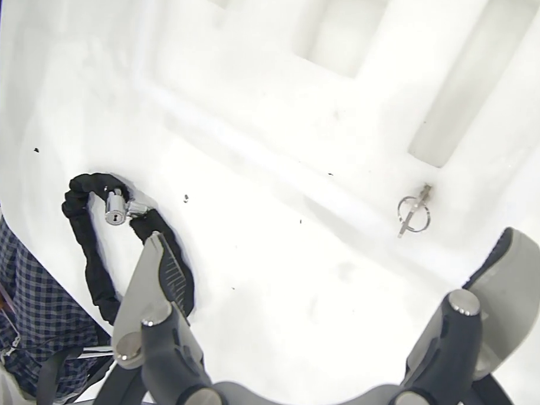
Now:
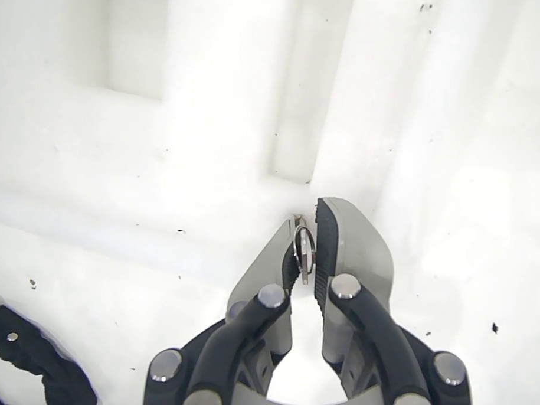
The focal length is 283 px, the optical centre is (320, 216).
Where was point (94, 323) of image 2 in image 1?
[220, 241]
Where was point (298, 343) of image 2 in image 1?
[379, 309]
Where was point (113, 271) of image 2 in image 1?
[252, 204]
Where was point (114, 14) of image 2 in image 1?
[335, 9]
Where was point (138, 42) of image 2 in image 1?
[346, 32]
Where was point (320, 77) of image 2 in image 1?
[481, 81]
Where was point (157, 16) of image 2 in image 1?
[367, 16]
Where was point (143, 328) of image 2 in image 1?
[256, 256]
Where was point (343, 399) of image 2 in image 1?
[400, 377]
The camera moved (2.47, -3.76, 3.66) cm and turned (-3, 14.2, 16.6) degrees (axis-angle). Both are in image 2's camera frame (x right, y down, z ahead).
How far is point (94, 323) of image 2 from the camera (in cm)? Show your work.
Same point in image 1: (220, 241)
Lens distortion: too large to triangulate
Depth ~ 22.1 cm
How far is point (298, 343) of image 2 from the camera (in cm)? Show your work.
Same point in image 1: (379, 309)
Lens distortion: small
Corrected for the turn = (379, 309) rotated by (3, -14.2, -16.6) degrees = (329, 281)
Disparity in y = 281 - 343 = -62 px
Pixels from centre = 281 - 216 = 65 px
Depth = (focal length * move down - pixels from centre * move ahead) / disparity = (283 * (-3.76) - 65 * 3.66) / (-62) = (-1064.08 - 237.9) / (-62) = -1301.98 / (-62) = 21.0 cm
